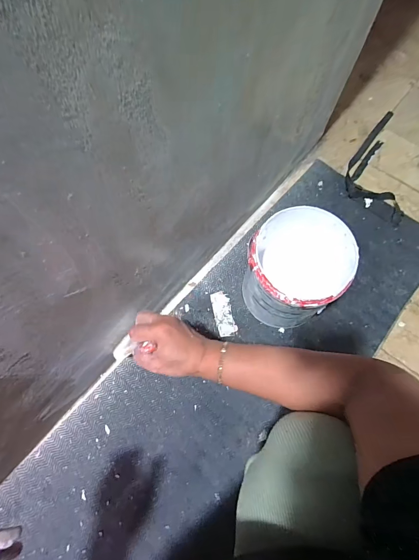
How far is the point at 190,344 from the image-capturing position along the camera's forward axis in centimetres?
41.2

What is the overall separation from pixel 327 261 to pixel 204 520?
488 mm

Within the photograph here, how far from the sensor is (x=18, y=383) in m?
0.377

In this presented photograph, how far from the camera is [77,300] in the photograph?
37.3cm

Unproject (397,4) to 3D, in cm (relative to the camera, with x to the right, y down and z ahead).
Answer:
(63.2, -92.5, 103.7)

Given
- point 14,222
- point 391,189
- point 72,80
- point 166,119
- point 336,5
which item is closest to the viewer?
point 72,80

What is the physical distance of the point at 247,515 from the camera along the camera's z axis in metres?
0.320

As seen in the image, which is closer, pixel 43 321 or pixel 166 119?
pixel 166 119

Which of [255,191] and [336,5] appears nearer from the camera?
[336,5]

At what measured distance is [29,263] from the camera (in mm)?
272

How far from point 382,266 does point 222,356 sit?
0.492 m

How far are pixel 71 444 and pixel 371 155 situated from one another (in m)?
0.948

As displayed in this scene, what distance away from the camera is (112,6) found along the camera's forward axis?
19.4cm

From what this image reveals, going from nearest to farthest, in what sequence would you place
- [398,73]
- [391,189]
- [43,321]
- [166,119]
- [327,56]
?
[166,119] < [43,321] < [327,56] < [391,189] < [398,73]

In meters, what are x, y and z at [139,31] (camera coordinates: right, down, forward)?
(-0.050, -0.176, 0.218)

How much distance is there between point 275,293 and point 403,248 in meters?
0.421

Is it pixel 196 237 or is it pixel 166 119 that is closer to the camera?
pixel 166 119

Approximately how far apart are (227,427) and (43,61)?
57.1 centimetres

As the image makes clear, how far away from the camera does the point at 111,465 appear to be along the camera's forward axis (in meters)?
0.539

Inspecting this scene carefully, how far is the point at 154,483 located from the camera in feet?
1.749

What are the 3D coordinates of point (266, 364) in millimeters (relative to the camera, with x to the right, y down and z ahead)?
(68, 102, 372)

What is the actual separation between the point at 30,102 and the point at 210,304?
50.1cm

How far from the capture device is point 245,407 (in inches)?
22.92
